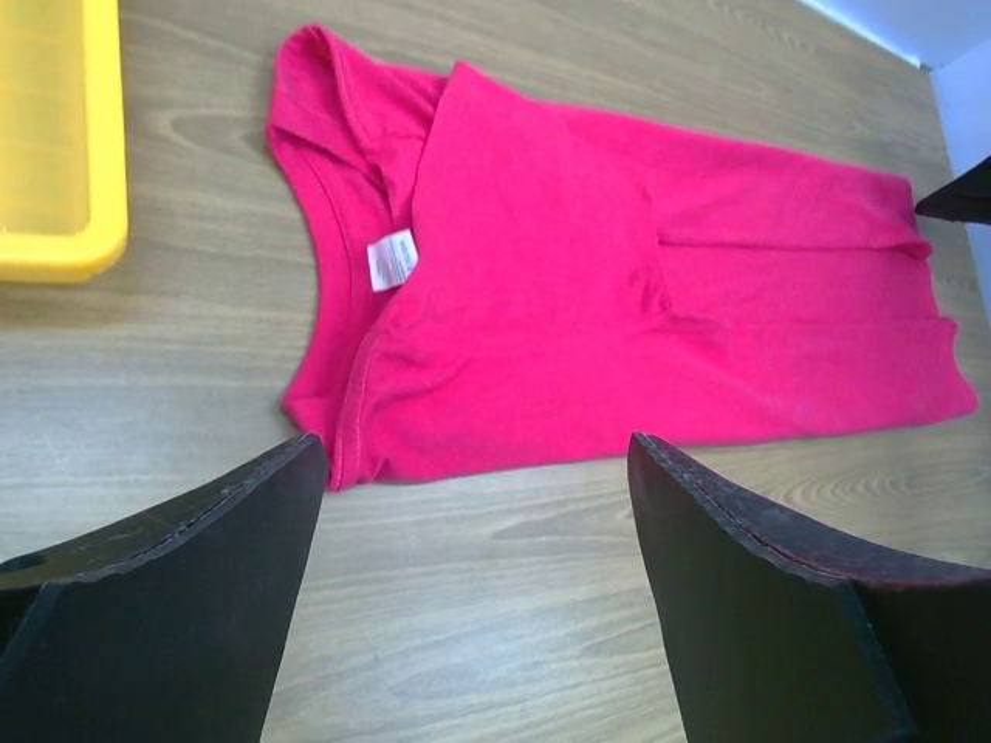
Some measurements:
Would the gripper still be short of the yellow tray at (64, 181) after advancing 40 centimetres in the direction it points?
No

In the direction the gripper is pointing, how far off is the small white label at (394, 256)?
16.8 centimetres

Please check if the fingers are aligned to the small white label at (394, 256) within 4 centimetres.
No

How far laterally do the gripper fingers have to travel to be aligned with the t-shirt at (555, 279)?
Right by 4.1 centimetres

Give me the side offset to the yellow tray at (64, 181), measured from the fingertips.
Left by 18.6 centimetres

